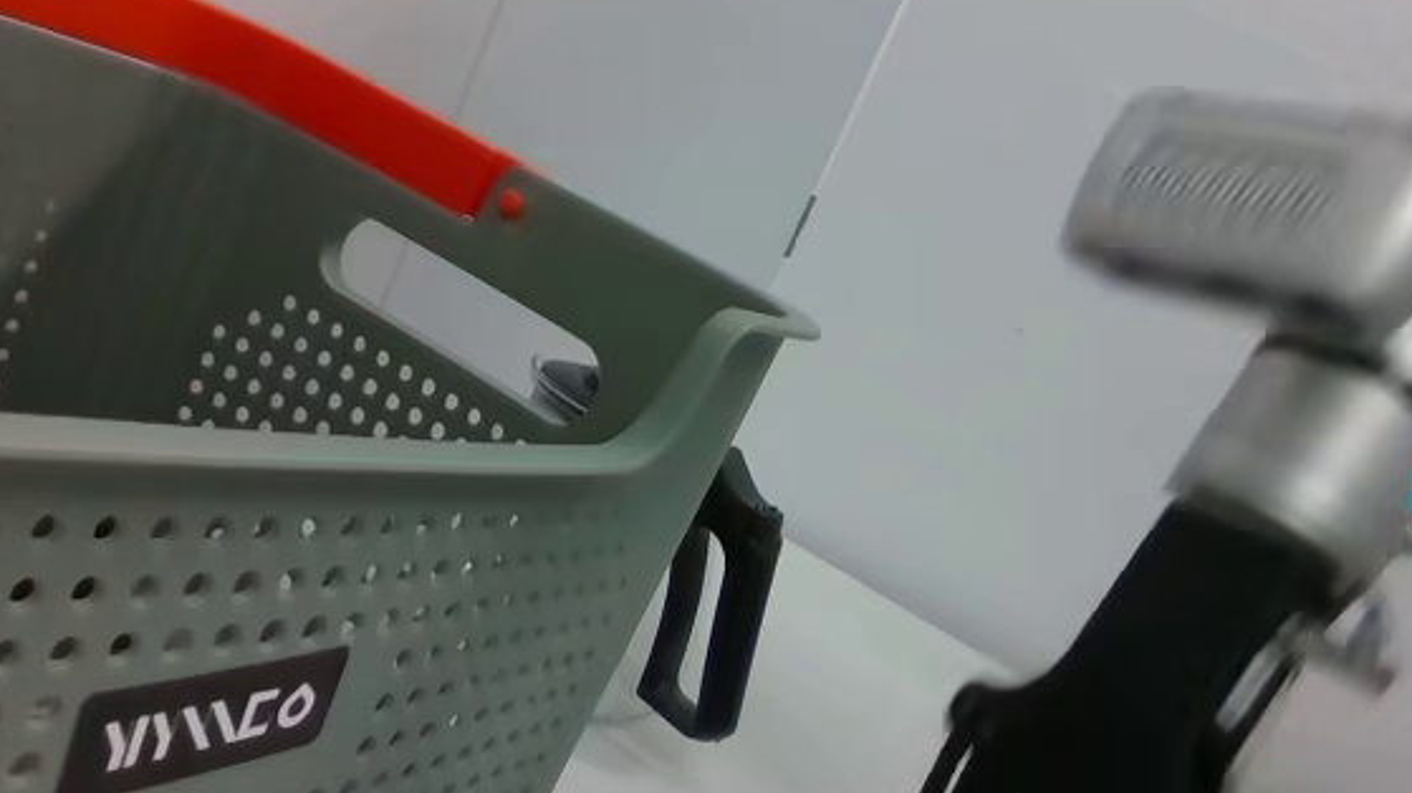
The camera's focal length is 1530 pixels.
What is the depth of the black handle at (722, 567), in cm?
57.2
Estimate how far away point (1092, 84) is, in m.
0.910
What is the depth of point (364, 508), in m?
0.270
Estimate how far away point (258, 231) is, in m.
0.497
